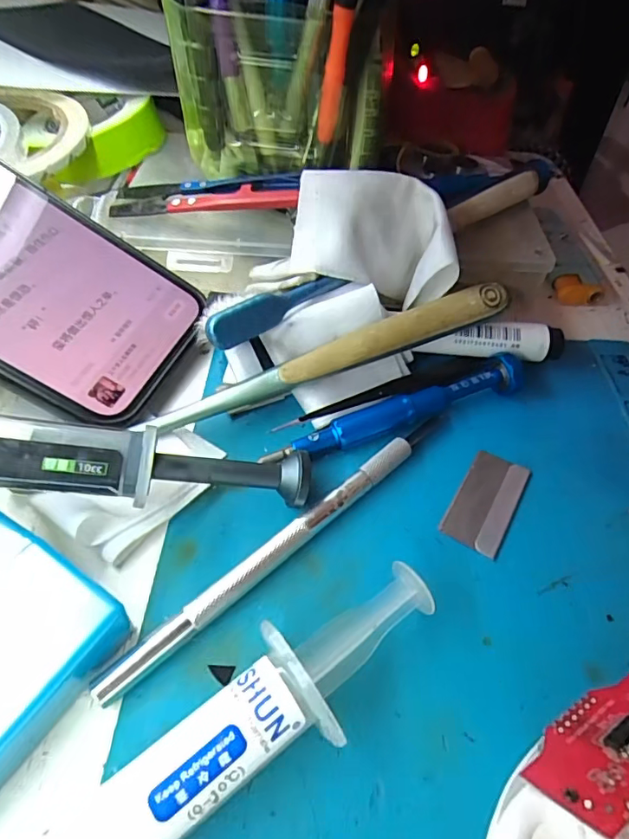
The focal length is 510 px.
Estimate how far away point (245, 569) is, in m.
0.15
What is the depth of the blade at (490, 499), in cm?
17.1
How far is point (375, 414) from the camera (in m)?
0.18
